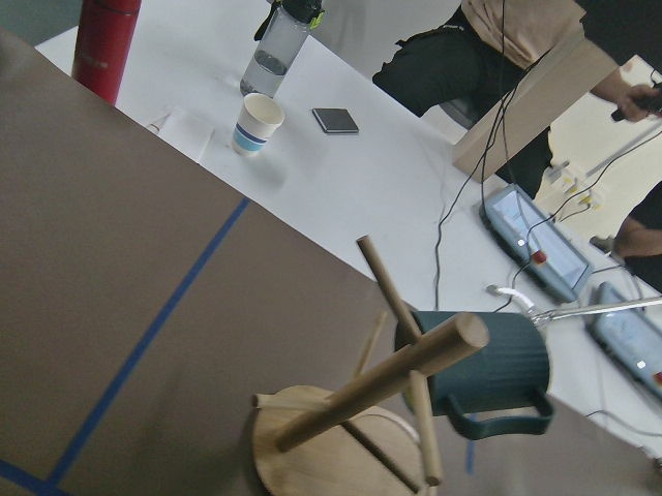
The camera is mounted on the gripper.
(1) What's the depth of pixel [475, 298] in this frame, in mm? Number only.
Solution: 961
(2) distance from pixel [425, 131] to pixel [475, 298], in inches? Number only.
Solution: 19.3
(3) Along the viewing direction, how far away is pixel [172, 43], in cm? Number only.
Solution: 91.2
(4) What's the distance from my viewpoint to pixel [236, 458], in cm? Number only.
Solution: 46.1
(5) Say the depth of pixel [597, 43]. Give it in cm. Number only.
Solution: 94.2
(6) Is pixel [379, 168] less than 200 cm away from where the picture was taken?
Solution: Yes
